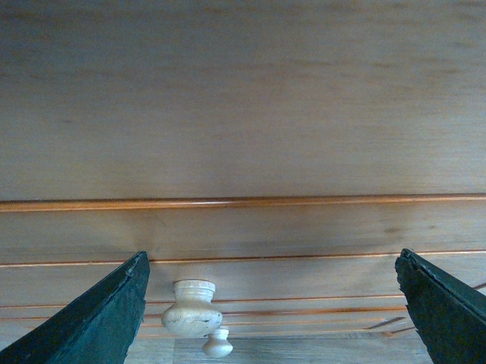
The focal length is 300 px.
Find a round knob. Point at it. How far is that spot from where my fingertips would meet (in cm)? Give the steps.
Where the fingertips would meet: pixel (267, 253), depth ≈ 10.0 cm
Round knob: pixel (193, 306), depth ≈ 11.4 cm
Ahead = object depth - fingertip depth = 11.4 - 10.0 = 1.4 cm
Right of the fingertips ≈ -2.7 cm
Down from the fingertips ≈ 2.3 cm
Total distance = sqrt(ahead^2 + right^2 + down^2) = sqrt(1.4^2 + (-2.7)^2 + 2.3^2) = 3.8 cm
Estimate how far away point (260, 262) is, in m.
0.108
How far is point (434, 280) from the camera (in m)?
0.080
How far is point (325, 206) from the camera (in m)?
0.075
